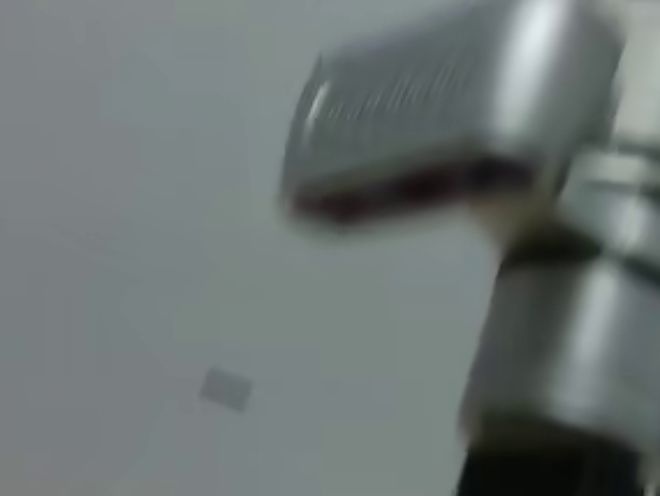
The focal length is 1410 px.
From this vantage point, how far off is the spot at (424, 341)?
roughly 869 mm

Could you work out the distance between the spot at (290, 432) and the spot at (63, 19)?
roughly 318 mm

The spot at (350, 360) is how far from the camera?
roughly 874 mm

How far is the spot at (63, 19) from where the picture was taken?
roughly 942 mm

